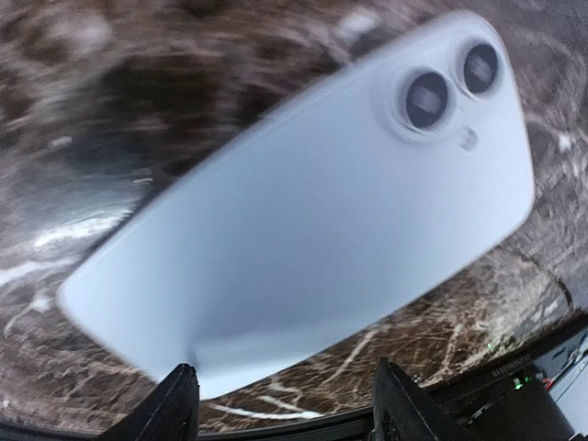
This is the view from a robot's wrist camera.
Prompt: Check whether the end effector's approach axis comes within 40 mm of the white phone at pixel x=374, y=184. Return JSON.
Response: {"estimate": false}

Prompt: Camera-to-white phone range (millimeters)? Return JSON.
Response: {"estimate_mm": 73}

